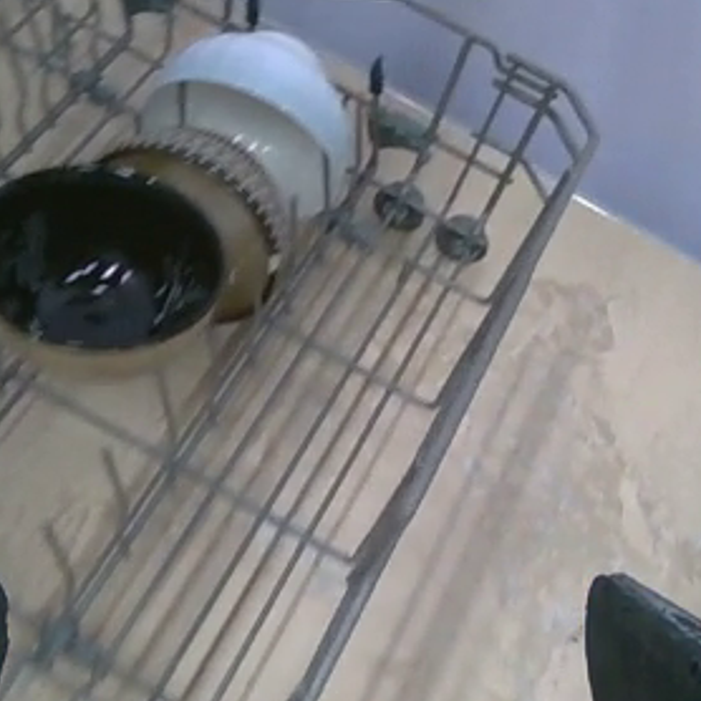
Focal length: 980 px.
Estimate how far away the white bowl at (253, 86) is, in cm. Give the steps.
Real size ≈ 10.8 cm
Edge pixels: (173, 58), (352, 158)
Apparent size = √((352 - 173)² + (158 - 58)²) = 205 px
Depth = focal length × real size / apparent size = 980 × 10.8 / 205 = 51.6 cm
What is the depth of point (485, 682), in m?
0.537
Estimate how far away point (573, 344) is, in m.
0.658
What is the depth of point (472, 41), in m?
0.688
